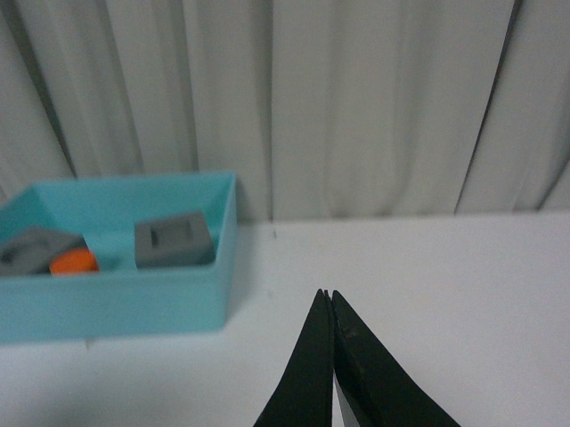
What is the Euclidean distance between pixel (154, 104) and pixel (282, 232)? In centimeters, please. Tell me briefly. Looks like 27.2 centimetres.
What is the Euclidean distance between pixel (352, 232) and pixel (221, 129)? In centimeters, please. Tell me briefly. Looks like 26.3 centimetres.
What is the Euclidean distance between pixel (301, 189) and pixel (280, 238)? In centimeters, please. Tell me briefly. Looks like 8.6 centimetres.
